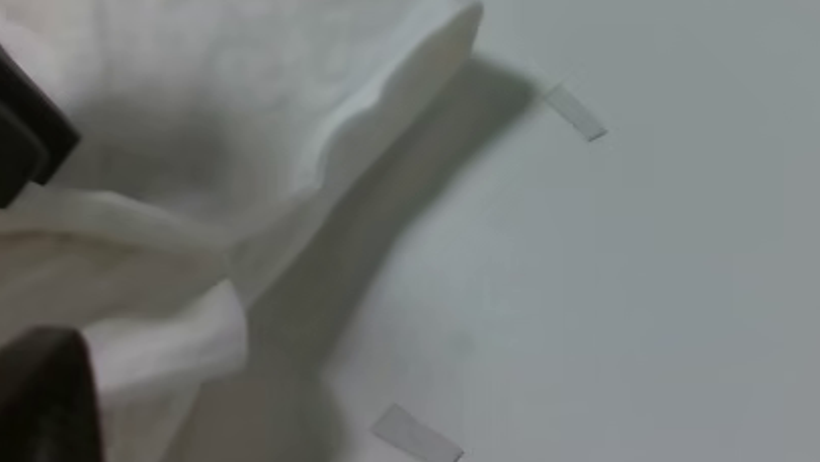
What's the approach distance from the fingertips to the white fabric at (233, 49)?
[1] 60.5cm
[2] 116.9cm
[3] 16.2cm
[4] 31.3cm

4

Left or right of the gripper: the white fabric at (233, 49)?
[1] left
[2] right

1

